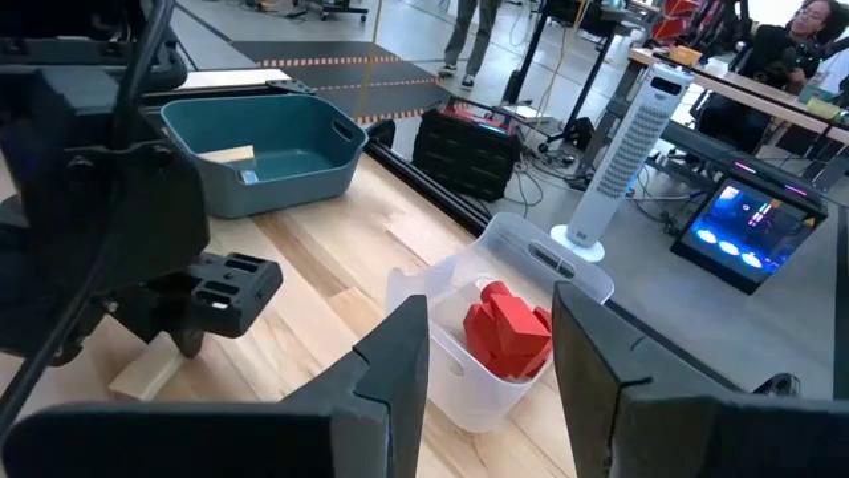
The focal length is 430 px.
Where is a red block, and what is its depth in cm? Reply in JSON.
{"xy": [523, 333], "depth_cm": 32.6}
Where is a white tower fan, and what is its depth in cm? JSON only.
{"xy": [667, 81], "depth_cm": 168.3}
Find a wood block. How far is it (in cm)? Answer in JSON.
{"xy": [146, 376], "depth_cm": 31.0}
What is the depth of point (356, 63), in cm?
373.1
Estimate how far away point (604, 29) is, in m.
2.56
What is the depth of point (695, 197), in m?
2.84
